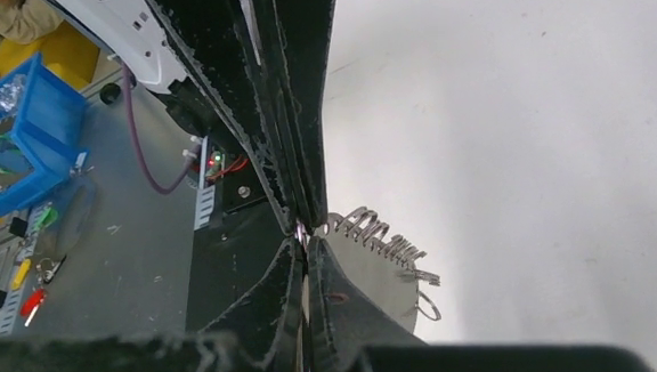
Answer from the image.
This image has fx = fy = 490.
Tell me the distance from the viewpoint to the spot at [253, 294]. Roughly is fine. 99 millimetres
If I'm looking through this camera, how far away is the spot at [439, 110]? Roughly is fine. 489 millimetres
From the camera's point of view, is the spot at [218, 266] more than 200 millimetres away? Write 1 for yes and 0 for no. 1
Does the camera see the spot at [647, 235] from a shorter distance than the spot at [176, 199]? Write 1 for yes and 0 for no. 1
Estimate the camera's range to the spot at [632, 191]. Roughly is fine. 365 millimetres
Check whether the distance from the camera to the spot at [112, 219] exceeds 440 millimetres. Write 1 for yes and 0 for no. 1
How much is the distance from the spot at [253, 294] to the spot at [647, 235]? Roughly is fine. 341 millimetres
